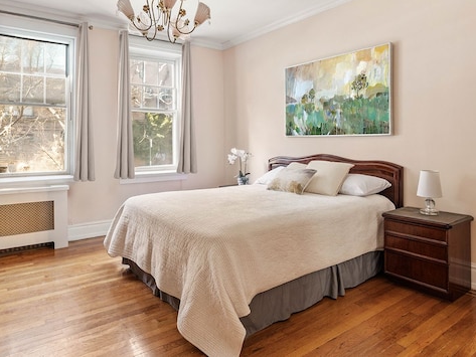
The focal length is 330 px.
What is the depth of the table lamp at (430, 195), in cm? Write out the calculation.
Edges: (429, 169), (429, 215)
True size: about 35.8 cm
Size in the image = 215 - 169 = 46 px
Depth = focal length * true size / size in the image = 330 * 35.8 / 46 = 256.8 cm
